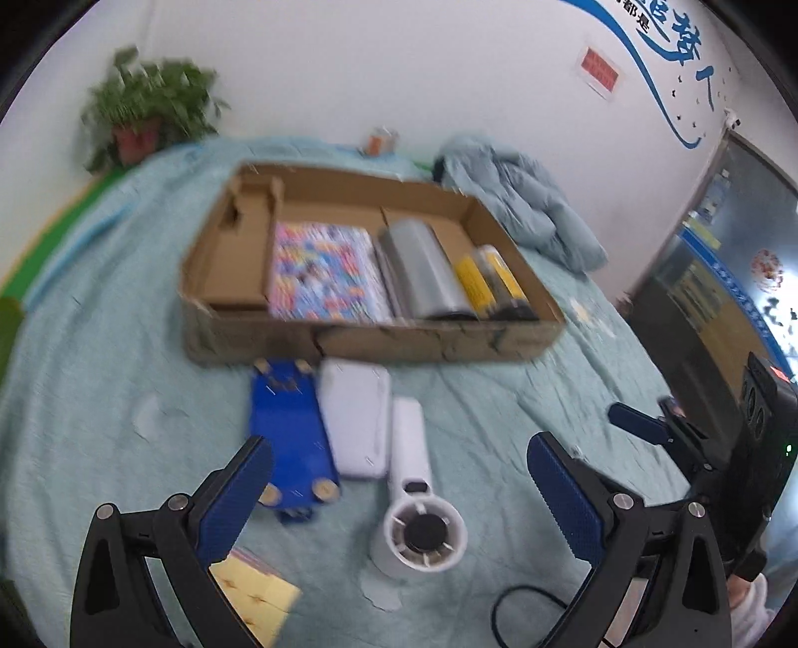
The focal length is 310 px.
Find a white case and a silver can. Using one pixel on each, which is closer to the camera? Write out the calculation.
White case: at (356, 418), depth ≈ 26.2 cm
Silver can: at (425, 268), depth ≈ 33.1 cm
Compare the depths: 26.2 < 33.1
Answer: white case
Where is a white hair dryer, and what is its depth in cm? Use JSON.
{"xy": [414, 503], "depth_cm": 20.0}
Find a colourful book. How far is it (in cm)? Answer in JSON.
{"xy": [325, 270], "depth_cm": 34.5}
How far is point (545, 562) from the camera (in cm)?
22.6
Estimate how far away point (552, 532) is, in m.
0.249
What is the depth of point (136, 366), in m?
0.228
